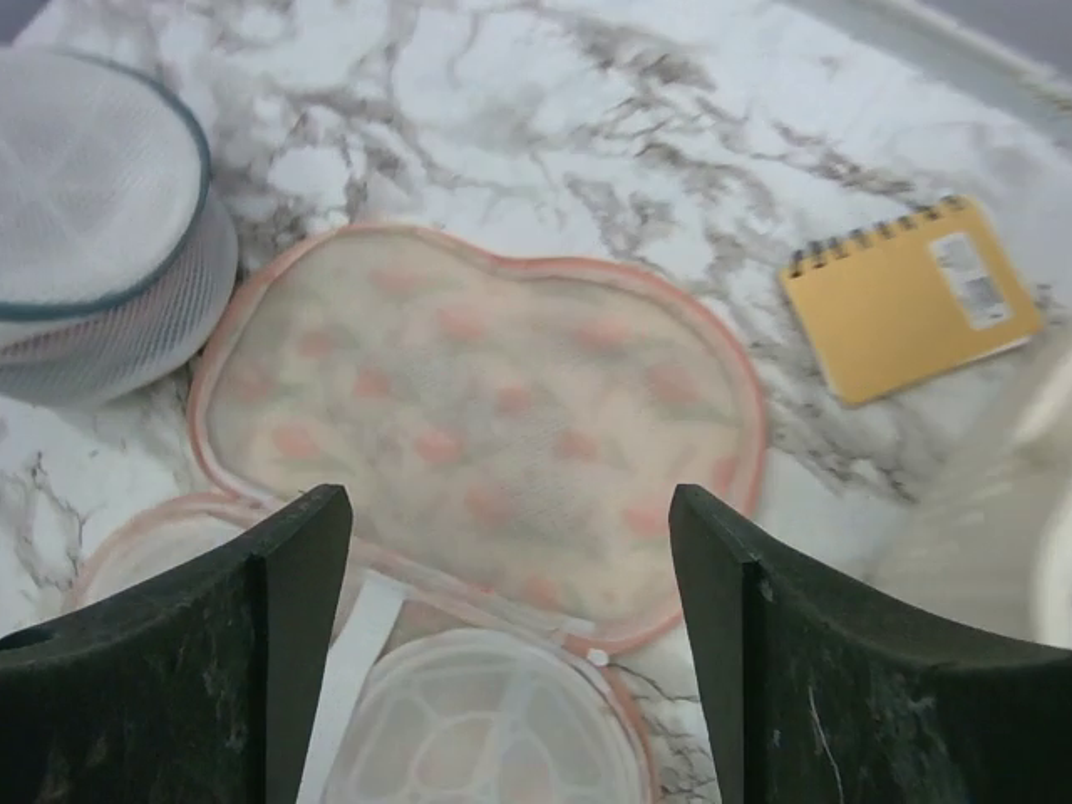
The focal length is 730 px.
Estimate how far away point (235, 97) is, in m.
0.467
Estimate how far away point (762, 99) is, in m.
0.413
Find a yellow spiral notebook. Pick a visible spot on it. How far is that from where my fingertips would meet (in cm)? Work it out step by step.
Where the fingertips would meet: pixel (506, 496), depth ≈ 14.9 cm
Yellow spiral notebook: pixel (907, 293), depth ≈ 36.5 cm
Forward = object depth − fingertip depth = 36.5 − 14.9 = 21.6 cm
Right of the fingertips ≈ 19.2 cm
Down from the fingertips ≈ -7.5 cm
Distance = √(forward² + right² + down²) = √(21.6² + 19.2² + (-7.5)²) = 29.9 cm
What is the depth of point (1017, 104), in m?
0.392
